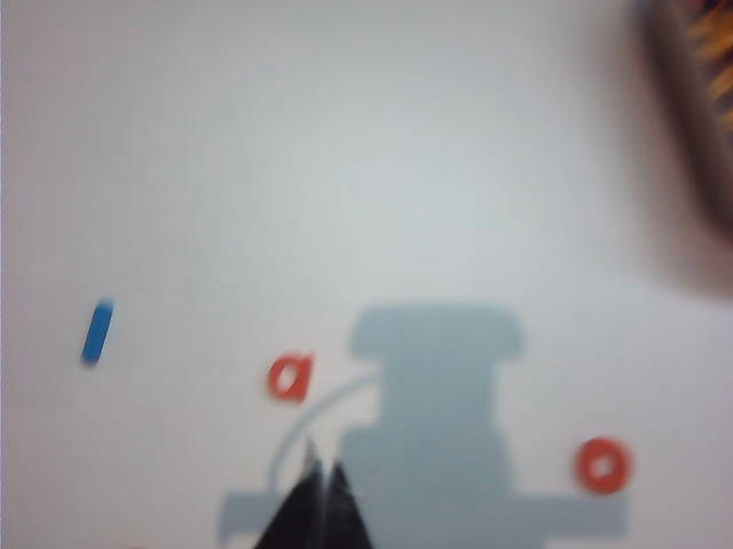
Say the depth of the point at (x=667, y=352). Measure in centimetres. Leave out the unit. 26.3
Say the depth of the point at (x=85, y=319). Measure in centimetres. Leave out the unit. 28.5
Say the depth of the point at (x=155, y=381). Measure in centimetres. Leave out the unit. 27.4
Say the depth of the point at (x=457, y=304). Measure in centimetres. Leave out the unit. 27.5
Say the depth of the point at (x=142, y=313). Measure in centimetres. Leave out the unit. 28.4
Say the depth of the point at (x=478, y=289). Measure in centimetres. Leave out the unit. 27.7
